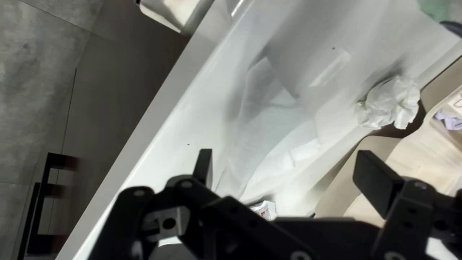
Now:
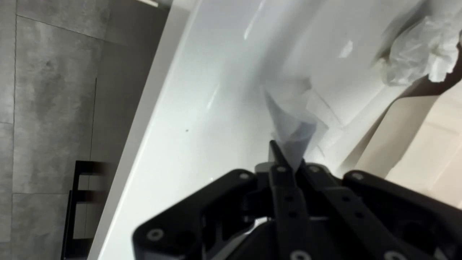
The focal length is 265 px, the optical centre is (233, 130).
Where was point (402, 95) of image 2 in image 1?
[372, 134]
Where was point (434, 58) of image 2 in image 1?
[400, 109]
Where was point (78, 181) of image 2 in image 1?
[48, 174]
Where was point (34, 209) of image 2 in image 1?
out of view
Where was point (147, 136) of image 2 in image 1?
[152, 146]
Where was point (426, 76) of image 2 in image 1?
[392, 122]
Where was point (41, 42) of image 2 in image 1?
[22, 23]
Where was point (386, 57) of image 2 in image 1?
[363, 102]
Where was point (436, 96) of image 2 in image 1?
[399, 139]
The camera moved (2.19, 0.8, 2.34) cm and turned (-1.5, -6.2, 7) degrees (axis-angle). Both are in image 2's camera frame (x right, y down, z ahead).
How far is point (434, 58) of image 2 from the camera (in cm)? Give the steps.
Same point in image 1: (400, 109)
Lens distortion: small
Without the rotation = (400, 109) rotated by (1.5, 6.2, -7) degrees = (439, 76)
Parallax in y = 76 - 58 = 18 px
Pixels from centre = 76 - 130 = -54 px
Depth = (focal length * move down - pixels from centre * move ahead) / parallax = (265 * 0.8 - (-54) * 2.34) / 18 = (212 - (-126.36)) / 18 = 338.36 / 18 = 18.8 cm
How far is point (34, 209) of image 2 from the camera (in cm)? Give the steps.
Same point in image 1: out of view, so can't triangulate
Depth by eye ~ 132.8 cm
